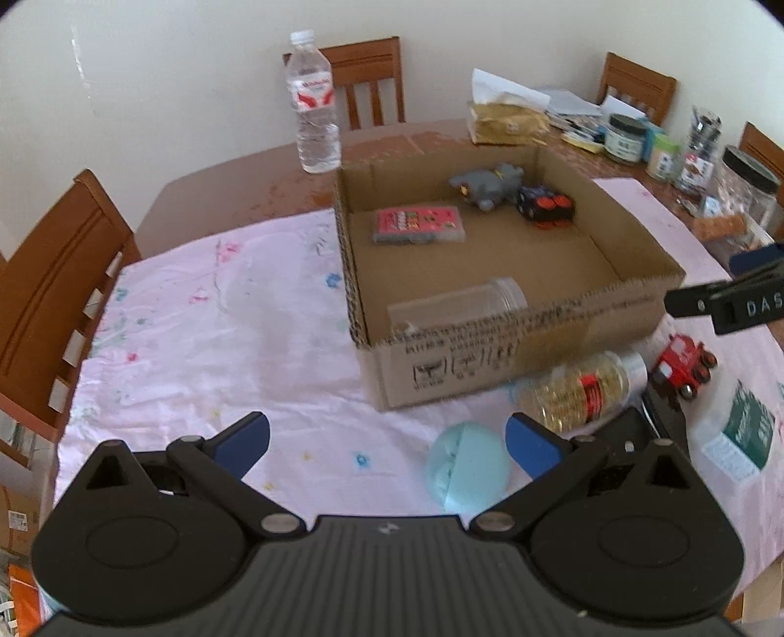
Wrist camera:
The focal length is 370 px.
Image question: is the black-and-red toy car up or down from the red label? up
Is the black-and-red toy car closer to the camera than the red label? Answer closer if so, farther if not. farther
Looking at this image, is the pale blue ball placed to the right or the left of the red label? left
